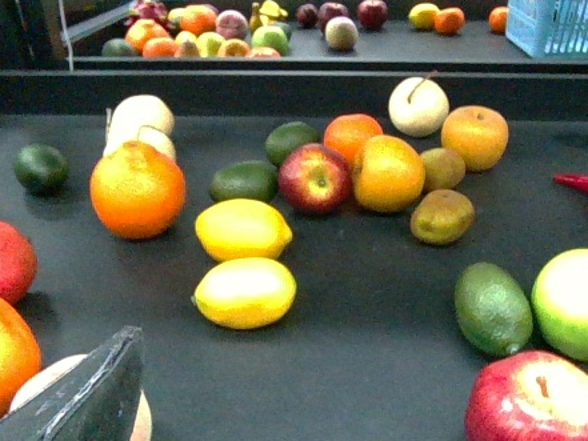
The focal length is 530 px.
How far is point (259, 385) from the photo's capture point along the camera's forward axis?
1.337ft

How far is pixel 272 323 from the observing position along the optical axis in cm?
46.8

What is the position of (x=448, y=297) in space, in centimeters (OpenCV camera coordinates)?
(14.5, 7.3, 48.8)

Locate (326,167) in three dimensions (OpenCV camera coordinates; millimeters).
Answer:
(37, -61, 608)

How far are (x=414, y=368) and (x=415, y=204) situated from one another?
0.274 meters

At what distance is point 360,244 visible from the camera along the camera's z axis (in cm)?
57.9

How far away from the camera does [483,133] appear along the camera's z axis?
2.261 ft

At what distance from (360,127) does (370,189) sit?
12.5 centimetres

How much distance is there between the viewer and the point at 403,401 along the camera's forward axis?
1.267 ft

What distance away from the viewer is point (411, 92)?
792 millimetres

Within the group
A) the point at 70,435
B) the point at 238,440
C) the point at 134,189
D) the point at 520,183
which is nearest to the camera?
the point at 70,435

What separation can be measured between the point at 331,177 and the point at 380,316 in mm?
195

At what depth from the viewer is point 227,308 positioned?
446 millimetres

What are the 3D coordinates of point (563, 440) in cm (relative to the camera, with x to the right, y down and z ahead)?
(14.3, 11.7, 27.1)

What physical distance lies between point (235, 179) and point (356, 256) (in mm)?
171

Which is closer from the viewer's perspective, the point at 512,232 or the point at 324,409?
the point at 324,409

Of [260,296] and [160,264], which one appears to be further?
[160,264]

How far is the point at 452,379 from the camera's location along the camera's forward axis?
15.76 inches

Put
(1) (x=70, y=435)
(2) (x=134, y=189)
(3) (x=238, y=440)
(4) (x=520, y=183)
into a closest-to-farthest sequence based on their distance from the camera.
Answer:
(1) (x=70, y=435), (3) (x=238, y=440), (2) (x=134, y=189), (4) (x=520, y=183)

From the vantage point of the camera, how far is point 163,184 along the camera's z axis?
566mm

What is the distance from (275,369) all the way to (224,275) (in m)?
0.092

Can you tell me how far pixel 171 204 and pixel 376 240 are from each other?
22.5cm

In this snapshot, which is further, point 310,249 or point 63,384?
point 310,249
